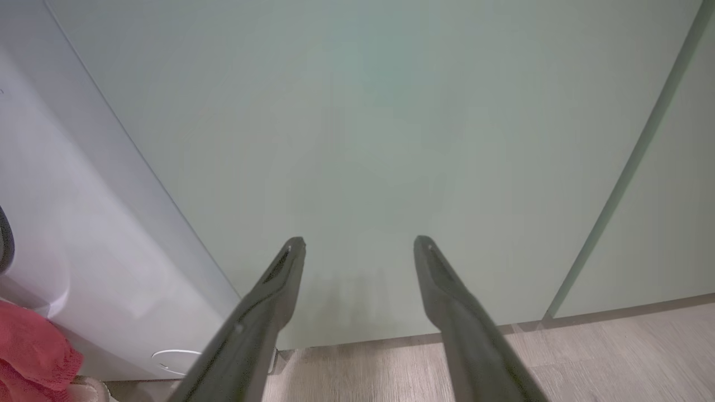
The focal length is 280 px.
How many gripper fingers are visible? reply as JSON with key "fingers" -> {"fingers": 2}
Say the depth of the spot at x=79, y=277. -> 0.285 metres
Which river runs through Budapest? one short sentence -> The Danube runs through Budapest.
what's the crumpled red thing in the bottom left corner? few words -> Red fabric
If I'm looking through this camera, how far away is the spot at x=620, y=246? -> 0.319 metres
Distance of the spot at x=124, y=328 relative to the spot at x=620, y=246? -> 0.642 metres
Compute the norm of the vector from the spot at x=332, y=192 to the pale green cabinet at x=391, y=139. -> 0.070 metres
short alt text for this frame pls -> Open gripper facing pale panels above a floor
